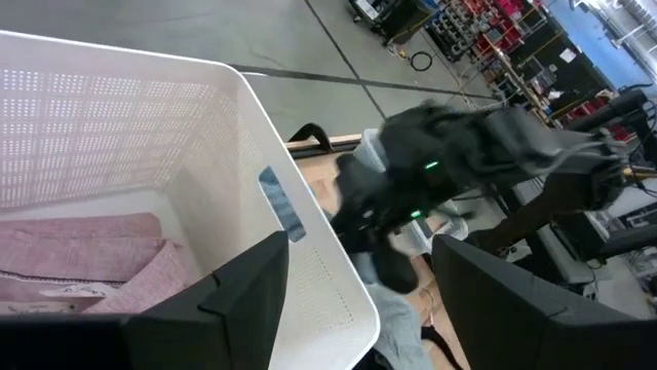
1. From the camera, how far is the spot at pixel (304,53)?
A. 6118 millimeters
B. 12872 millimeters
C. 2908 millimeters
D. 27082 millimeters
C
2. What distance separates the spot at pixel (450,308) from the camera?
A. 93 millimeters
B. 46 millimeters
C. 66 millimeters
A
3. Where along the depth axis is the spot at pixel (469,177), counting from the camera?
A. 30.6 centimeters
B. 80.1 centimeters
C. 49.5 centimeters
A
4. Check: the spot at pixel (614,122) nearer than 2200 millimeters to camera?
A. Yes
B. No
A
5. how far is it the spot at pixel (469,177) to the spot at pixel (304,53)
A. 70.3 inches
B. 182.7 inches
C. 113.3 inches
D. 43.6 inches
C
